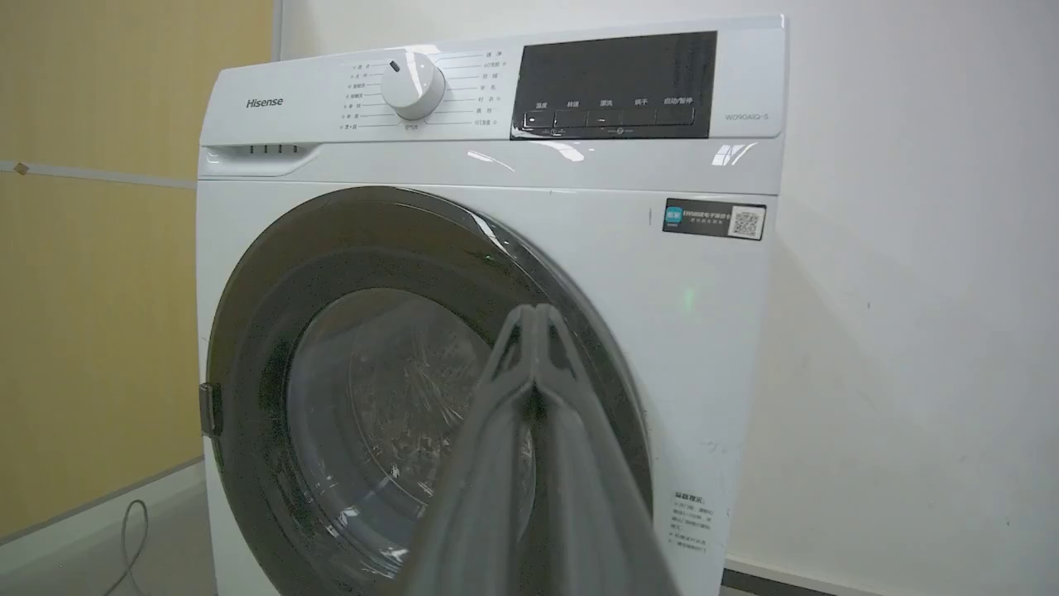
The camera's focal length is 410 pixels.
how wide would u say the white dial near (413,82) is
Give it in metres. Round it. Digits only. 0.06
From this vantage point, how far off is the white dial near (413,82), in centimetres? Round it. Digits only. 35
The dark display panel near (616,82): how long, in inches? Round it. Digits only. 6
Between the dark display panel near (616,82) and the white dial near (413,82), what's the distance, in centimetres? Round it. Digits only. 17
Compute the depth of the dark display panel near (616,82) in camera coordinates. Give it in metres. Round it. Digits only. 0.31
